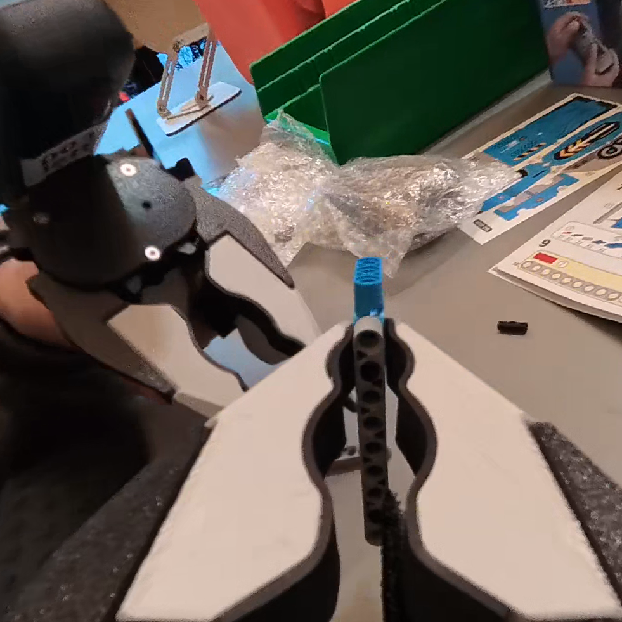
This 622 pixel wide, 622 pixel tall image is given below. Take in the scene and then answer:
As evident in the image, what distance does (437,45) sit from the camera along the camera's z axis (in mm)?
459

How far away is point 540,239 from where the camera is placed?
31.5 centimetres

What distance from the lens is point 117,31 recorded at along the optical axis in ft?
0.595

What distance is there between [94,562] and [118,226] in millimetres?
190

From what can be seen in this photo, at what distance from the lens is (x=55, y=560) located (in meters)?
0.072

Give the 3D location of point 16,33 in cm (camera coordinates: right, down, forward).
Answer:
(-7.9, -7.4, 16.5)

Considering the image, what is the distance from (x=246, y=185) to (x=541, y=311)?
0.299m

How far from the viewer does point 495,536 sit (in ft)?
0.219

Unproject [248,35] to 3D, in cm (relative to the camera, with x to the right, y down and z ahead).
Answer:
(-7.3, -36.8, 77.5)

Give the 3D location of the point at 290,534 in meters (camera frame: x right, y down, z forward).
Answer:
(-0.002, 0.033, 0.071)

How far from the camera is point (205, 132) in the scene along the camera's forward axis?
95.5cm

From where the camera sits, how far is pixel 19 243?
229 millimetres

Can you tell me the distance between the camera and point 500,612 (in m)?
0.057

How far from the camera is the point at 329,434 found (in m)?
0.101
